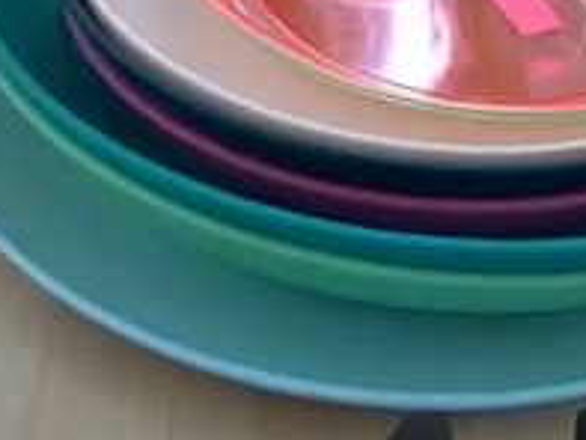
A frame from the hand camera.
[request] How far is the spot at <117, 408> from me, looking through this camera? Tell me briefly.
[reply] 0.209m or so.
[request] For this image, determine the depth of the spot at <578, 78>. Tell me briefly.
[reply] Close to 0.225m.
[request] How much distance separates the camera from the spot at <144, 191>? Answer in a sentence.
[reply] I'd say 0.198m.
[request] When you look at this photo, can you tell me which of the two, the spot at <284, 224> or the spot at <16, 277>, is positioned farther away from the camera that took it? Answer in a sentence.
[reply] That would be the spot at <16, 277>.
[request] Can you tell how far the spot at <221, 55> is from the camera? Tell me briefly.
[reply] About 0.213m.
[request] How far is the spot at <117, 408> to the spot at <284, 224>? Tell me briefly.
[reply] About 0.058m, straight-line.
